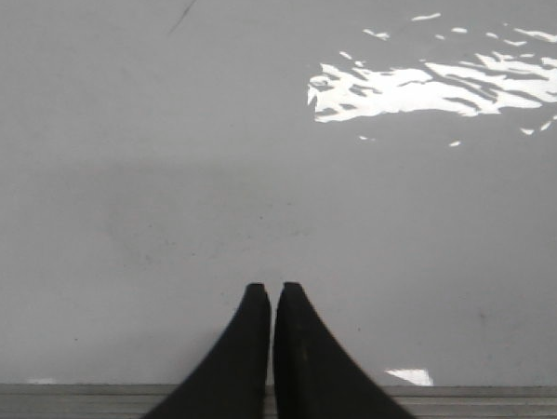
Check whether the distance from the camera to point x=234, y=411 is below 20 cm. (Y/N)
Y

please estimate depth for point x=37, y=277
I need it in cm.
16.3

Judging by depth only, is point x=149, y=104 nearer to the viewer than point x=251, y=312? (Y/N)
N

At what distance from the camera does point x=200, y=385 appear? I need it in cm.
7.2

